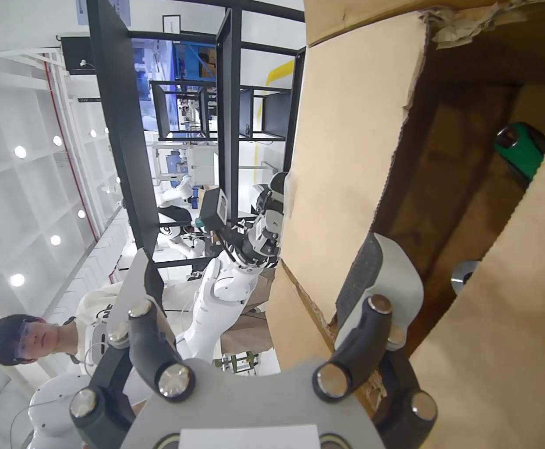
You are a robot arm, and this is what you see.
Let me know the depth of point (40, 182).
1: 75.0 cm 2: 161.3 cm 3: 346.8 cm 4: 745.7 cm
3
How far would I have to move to get from point (414, 269) to point (315, 298) in a straight line?
1: 14.1 cm 2: 22.0 cm
1
please estimate depth for point (414, 269)
1: 2.9 cm 2: 14.0 cm 3: 4.9 cm 4: 8.2 cm
4
